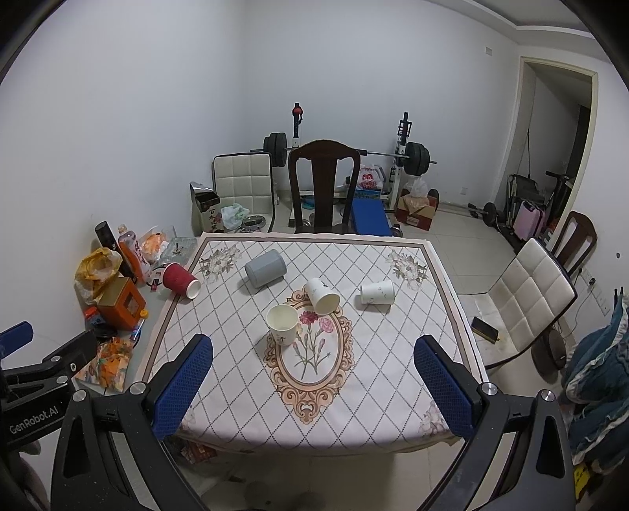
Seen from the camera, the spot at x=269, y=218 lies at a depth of 151.9 centimeters.
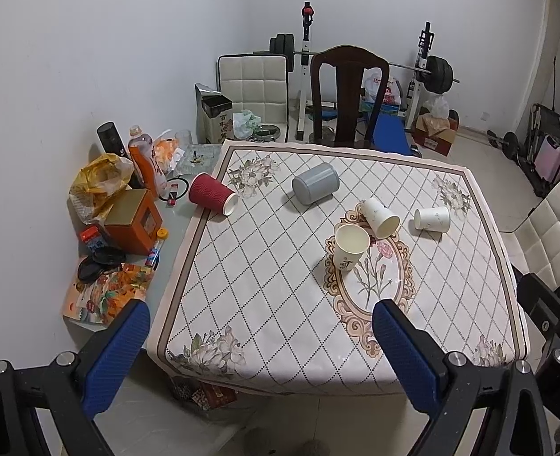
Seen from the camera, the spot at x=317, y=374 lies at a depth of 44.1 centimeters.
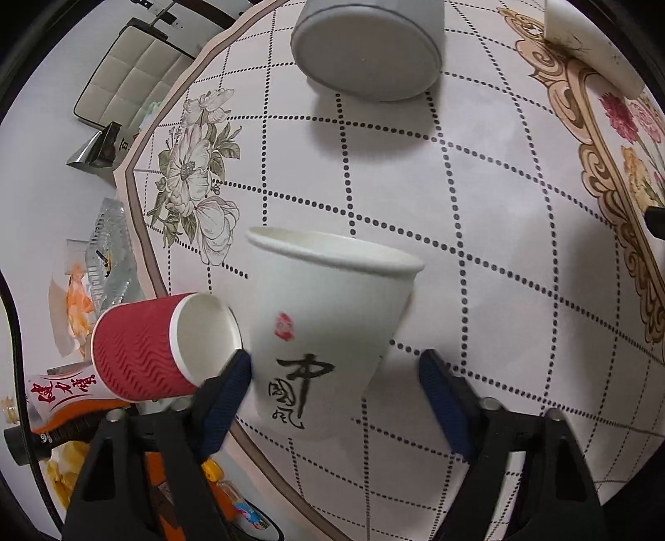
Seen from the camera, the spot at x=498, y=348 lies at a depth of 11.0 centimeters.
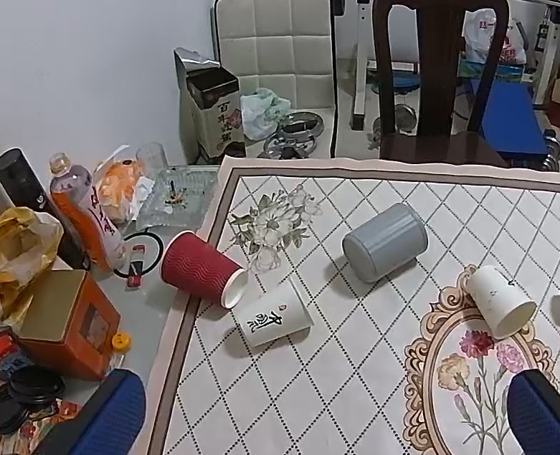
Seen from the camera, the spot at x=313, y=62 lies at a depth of 138.4 centimeters.
